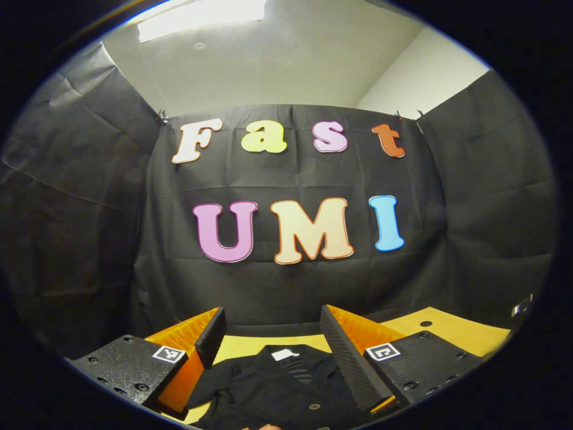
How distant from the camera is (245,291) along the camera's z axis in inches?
27.72

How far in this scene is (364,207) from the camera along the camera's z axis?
77.2 centimetres

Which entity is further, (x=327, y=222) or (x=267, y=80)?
(x=267, y=80)

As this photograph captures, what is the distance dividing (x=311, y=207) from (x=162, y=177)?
0.78m

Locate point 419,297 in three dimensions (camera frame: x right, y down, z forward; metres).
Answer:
(0.574, 0.388, 0.580)

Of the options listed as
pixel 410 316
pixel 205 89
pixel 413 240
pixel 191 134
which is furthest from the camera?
pixel 205 89

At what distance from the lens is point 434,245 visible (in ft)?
2.19

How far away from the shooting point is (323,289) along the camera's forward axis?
70.5cm

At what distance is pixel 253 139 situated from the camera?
35.32 inches

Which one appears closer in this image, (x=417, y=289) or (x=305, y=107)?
(x=417, y=289)

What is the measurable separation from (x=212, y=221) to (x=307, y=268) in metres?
0.45

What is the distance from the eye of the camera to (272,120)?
941 mm

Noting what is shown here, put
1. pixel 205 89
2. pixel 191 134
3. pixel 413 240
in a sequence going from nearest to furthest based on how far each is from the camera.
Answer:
pixel 413 240 → pixel 191 134 → pixel 205 89

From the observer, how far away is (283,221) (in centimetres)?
75.4

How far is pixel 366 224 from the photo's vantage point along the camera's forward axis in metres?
0.74

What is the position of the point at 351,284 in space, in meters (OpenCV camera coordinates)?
(0.274, 0.323, 0.700)

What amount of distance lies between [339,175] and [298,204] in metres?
0.25

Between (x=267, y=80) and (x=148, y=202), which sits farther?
(x=267, y=80)

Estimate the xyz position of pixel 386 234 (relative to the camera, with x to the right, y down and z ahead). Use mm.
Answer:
(416, 89, 704)

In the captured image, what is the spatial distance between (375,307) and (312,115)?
1166 millimetres

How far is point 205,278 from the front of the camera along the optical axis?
0.71 meters

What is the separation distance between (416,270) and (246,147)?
40.79 inches

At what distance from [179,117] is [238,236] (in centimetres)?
100.8
